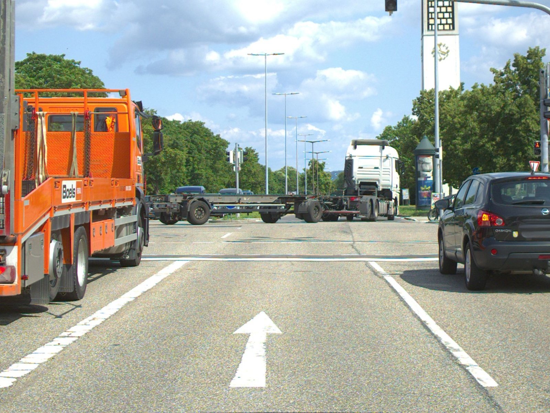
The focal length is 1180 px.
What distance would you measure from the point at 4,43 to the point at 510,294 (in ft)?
24.8

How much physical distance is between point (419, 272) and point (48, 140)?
6.44 m

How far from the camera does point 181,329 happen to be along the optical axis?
1194 centimetres

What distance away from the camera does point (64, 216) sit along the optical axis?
42.7 ft

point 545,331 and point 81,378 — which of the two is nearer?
point 81,378

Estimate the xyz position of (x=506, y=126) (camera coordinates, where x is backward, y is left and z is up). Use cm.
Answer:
(-7234, -1423, 486)

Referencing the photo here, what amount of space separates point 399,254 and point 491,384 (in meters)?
14.9

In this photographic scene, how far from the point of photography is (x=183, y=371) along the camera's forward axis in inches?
367

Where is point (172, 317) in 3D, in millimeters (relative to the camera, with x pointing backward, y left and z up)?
(-12983, 1128, -1218)

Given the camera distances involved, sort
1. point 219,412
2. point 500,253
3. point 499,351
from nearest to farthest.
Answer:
point 219,412 < point 499,351 < point 500,253

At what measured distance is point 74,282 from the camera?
46.1 feet

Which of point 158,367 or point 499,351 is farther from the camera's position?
point 499,351

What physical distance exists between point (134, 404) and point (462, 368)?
2.85 m

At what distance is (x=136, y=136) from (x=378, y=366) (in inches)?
418

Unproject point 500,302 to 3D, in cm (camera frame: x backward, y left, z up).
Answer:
(-1472, -282, -119)

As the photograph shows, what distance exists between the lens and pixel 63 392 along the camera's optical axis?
842cm

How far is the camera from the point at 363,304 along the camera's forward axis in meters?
14.2

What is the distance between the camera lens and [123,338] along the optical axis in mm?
11308

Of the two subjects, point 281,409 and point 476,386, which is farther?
point 476,386

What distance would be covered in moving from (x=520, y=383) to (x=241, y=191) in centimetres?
3586

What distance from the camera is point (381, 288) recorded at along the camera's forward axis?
1620 cm

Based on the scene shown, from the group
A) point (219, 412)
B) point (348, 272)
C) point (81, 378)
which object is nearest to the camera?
point (219, 412)

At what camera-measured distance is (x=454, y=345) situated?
10.7 meters
